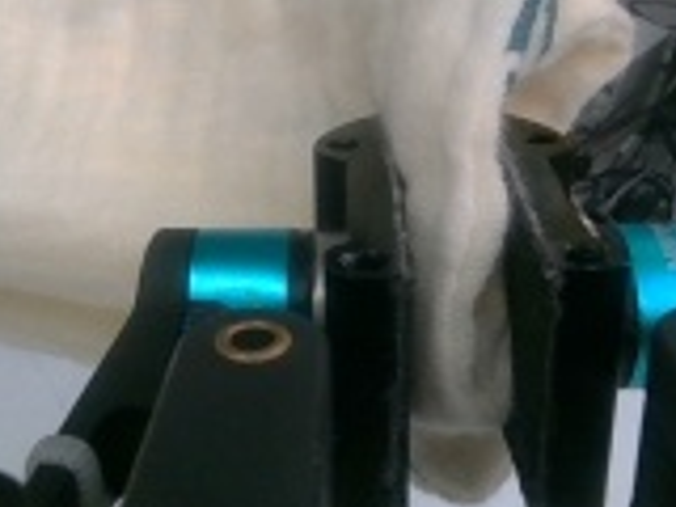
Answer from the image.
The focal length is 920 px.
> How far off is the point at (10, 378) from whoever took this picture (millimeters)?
349
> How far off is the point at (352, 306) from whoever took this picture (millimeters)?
78
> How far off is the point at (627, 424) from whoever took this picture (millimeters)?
365
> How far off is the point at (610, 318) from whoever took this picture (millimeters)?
77
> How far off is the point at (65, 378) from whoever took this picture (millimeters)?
353
